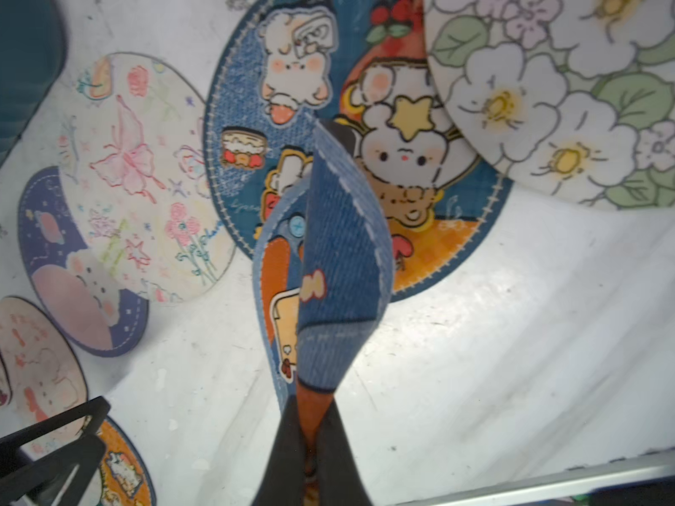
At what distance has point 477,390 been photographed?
18.5 cm

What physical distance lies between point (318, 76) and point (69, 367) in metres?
0.396

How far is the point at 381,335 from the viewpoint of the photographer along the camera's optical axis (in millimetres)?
191

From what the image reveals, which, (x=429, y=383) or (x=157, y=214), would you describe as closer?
(x=429, y=383)

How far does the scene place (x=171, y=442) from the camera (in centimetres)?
28.1

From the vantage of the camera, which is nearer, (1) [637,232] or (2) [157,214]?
(1) [637,232]

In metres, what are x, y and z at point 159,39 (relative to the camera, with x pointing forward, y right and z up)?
(0.178, -0.121, 0.135)

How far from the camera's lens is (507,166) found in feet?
0.495

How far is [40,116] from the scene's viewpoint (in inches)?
8.70

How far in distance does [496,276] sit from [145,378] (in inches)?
12.44

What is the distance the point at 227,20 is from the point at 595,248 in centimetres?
23.2

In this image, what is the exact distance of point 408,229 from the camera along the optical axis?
0.170 m

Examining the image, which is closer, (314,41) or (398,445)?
(314,41)

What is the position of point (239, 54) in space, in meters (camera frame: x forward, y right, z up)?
(0.168, -0.061, 0.114)

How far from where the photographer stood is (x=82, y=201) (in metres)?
0.230

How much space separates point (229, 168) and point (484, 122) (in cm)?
15.1

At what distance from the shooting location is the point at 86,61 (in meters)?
0.197

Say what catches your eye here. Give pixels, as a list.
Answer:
- blue cartoon coaster (341, 262)
